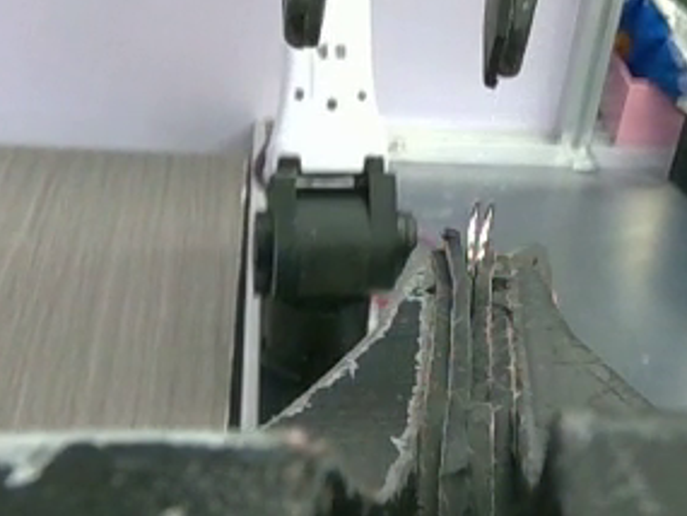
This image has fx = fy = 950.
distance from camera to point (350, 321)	56.3 cm
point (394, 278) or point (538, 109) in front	point (394, 278)
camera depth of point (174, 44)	79.6 cm
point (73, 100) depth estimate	81.8 cm
